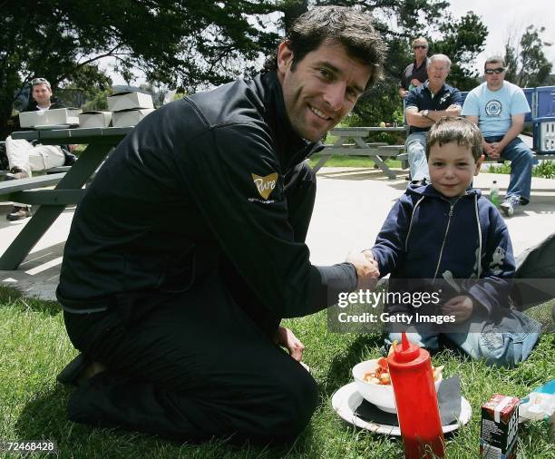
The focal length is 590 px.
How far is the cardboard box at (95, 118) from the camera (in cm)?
439.8
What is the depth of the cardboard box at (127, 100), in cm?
437.5
